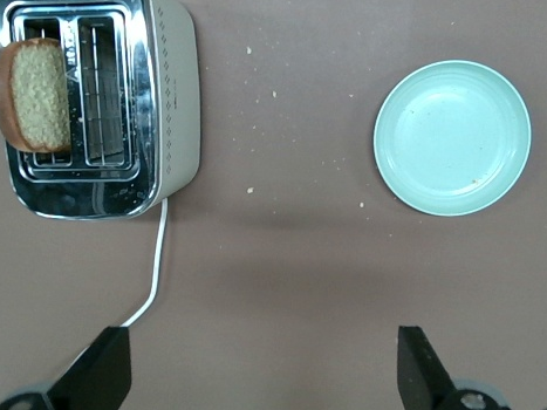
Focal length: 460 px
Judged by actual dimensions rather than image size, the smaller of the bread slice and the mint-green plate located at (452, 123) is the bread slice.
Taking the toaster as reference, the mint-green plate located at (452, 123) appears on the right side in the photo.
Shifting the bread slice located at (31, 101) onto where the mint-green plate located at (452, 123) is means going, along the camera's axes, 43.9 cm right, 0.3 cm down and 18.4 cm forward.
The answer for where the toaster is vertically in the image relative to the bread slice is up.
